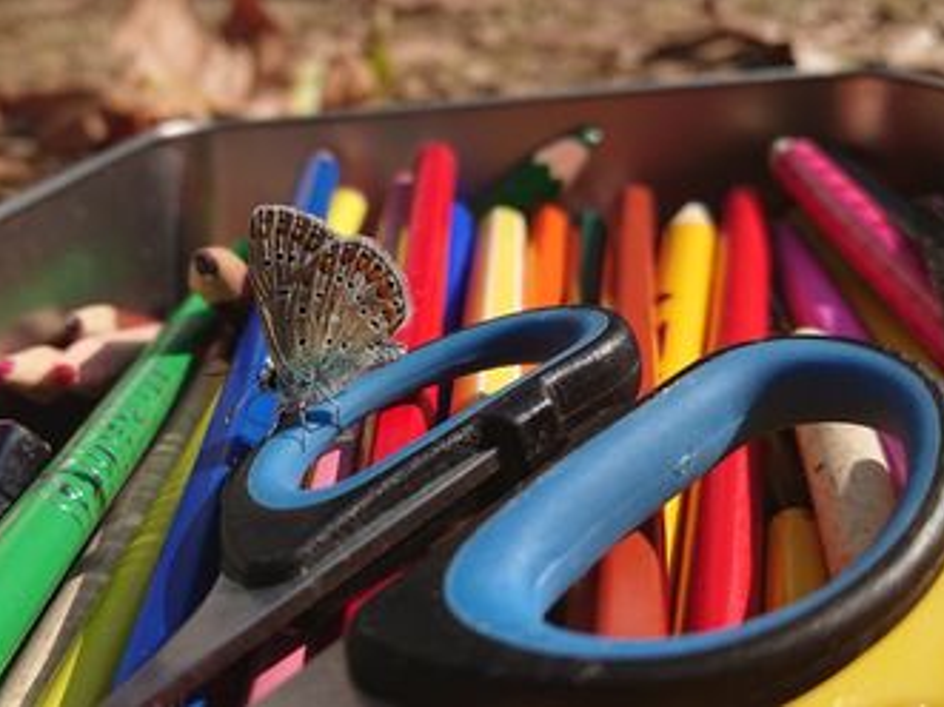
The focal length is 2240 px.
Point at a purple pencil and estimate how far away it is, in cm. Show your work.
Position in the image: (825, 315)
Opposite edges: (777, 223), (905, 480)
Span in the image = √((905 − 777)² + (480 − 223)²) = 287 px
Real span ≈ 4.3 cm
Distance = focal length × real span / span in the image = 2240 × 4.3 / 287 = 33.6 cm
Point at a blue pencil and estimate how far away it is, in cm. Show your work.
Position in the image: (218, 460)
Opposite edges: (126, 677), (326, 152)
Span in the image = √((326 − 126)² + (677 − 152)²) = 562 px
Real span ≈ 6.8 cm
Distance = focal length × real span / span in the image = 2240 × 6.8 / 562 = 27.1 cm
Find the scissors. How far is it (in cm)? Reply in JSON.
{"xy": [611, 497], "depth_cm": 24.3}
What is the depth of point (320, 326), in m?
0.27
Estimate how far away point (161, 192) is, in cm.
36.8
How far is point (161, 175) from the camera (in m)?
0.37
